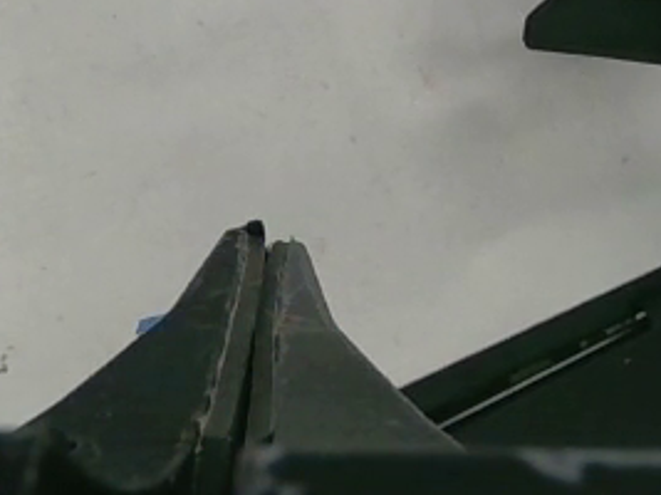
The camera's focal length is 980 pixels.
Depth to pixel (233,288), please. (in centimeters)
It's roughly 11.9 cm from the lens.

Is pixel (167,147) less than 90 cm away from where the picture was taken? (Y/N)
Y

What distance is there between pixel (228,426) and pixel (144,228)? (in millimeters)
My estimate is 304 mm.

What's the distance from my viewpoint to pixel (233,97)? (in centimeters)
Its depth is about 40.5 cm.

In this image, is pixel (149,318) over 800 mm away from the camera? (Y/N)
N

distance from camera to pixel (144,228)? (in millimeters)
Approximately 379 mm.

